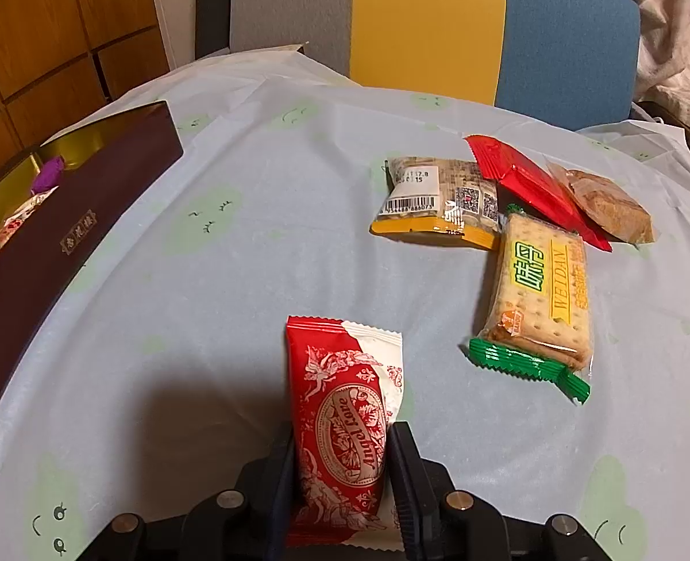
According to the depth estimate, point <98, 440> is 11 cm from the camera.
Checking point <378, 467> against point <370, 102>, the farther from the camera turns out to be point <370, 102>.
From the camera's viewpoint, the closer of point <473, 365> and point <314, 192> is point <473, 365>.
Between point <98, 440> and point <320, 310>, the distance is 12 cm.
